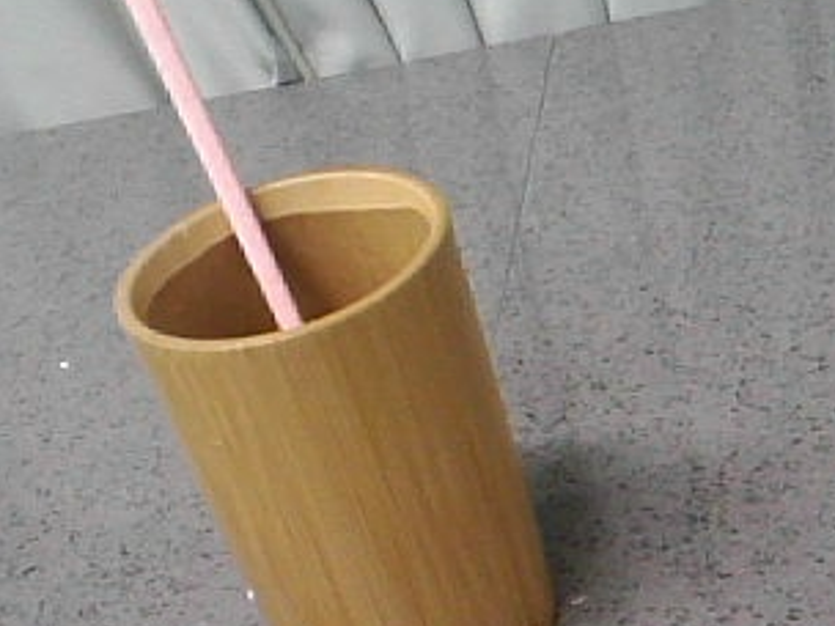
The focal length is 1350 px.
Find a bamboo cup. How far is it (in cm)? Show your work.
Location: (347, 437)
Endpoints: (216, 507), (501, 400)
Span in the image = sqrt((501 - 216)^2 + (507 - 400)^2) = 304 px
True span ≈ 7.5 cm
Distance from the camera = focal length * true span / span in the image = 1350 * 7.5 / 304 = 33.3 cm
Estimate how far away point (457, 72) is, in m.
0.730
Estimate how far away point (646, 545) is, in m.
0.404
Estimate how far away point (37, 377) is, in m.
0.574
